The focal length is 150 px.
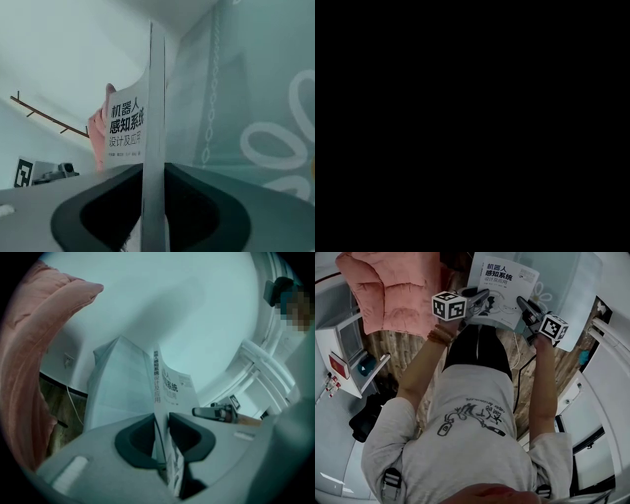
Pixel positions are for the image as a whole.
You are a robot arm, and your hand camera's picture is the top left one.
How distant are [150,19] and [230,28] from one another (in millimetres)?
323

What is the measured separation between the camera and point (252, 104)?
157 mm

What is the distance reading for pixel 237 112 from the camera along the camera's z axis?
0.177 meters

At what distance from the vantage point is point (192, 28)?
1.335ft

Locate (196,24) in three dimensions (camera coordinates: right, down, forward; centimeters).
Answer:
(12.3, -30.8, 38.9)

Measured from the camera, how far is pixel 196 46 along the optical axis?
1.106 feet

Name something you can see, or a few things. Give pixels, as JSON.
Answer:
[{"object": "book", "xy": [127, 125]}]

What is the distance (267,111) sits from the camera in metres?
0.144

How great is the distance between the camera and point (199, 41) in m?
0.333

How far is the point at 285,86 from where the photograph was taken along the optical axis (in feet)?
0.392

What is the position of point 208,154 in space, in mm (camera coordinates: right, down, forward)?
(73, 43, 216)

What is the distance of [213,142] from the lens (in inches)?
8.28
